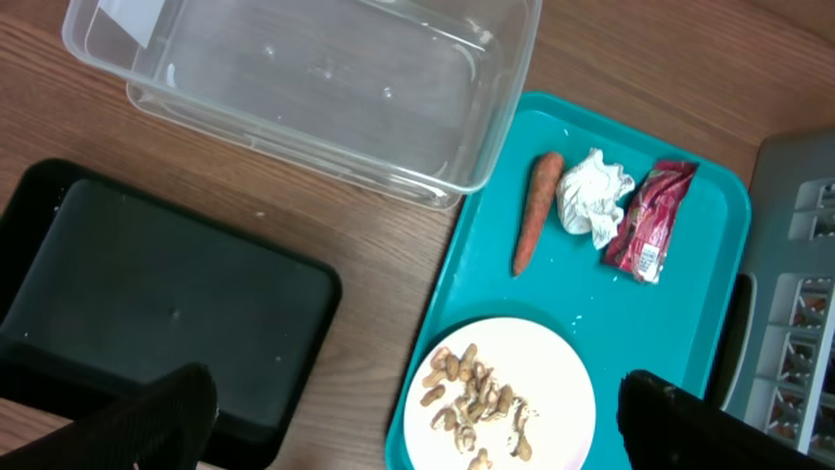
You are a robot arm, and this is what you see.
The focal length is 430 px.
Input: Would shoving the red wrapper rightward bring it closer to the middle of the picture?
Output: no
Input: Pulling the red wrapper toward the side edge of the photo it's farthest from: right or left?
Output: left
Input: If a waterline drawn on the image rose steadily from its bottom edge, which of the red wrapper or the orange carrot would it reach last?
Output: the orange carrot
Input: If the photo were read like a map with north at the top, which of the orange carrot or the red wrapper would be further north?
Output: the orange carrot
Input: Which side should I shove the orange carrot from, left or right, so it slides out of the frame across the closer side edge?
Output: left
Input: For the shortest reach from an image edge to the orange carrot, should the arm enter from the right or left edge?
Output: right
